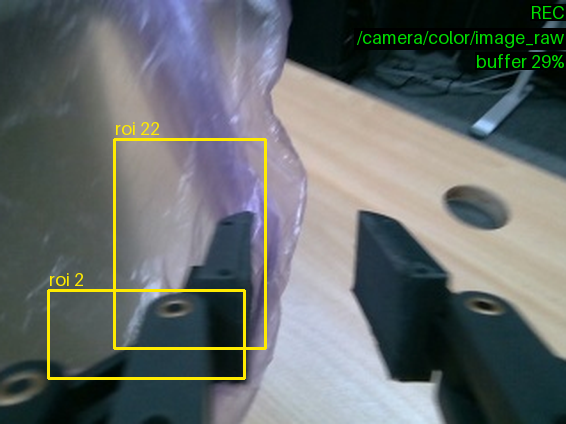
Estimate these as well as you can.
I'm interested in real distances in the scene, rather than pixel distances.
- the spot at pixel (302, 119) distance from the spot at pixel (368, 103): 0.08 metres
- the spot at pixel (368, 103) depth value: 0.41 metres
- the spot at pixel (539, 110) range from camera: 1.62 metres
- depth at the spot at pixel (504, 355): 0.05 metres
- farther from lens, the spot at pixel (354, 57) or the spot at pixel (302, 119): The spot at pixel (354, 57)
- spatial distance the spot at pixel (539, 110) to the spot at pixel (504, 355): 1.93 metres
